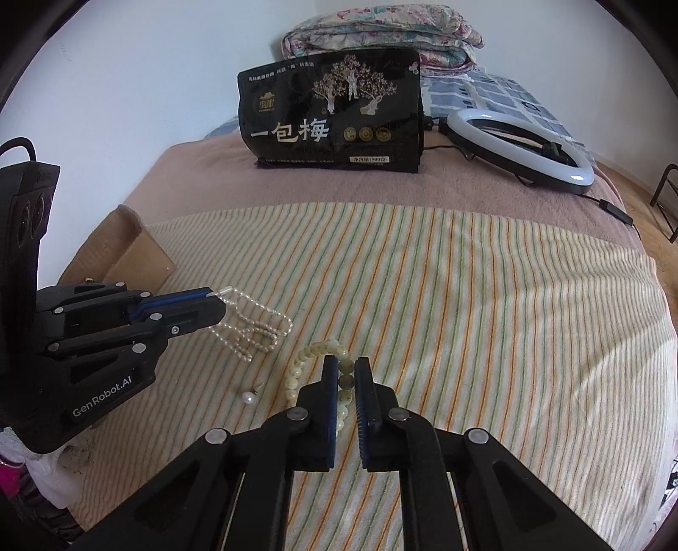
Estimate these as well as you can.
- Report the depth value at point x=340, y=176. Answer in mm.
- 286 mm
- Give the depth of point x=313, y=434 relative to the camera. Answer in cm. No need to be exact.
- 7 cm
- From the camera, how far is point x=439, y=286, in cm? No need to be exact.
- 18 cm
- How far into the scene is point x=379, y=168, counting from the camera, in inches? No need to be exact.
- 11 in
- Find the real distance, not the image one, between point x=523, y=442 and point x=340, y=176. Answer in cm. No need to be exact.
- 31 cm
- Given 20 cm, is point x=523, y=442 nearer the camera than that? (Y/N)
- Y
